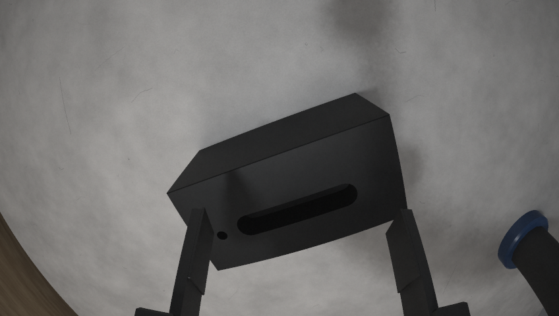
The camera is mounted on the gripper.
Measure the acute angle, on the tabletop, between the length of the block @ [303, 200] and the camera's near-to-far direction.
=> About 67°
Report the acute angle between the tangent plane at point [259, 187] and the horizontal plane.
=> About 0°
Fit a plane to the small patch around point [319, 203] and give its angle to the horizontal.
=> About 90°
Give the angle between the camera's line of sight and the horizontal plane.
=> About 67°
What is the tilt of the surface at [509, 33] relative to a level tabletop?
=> About 0°
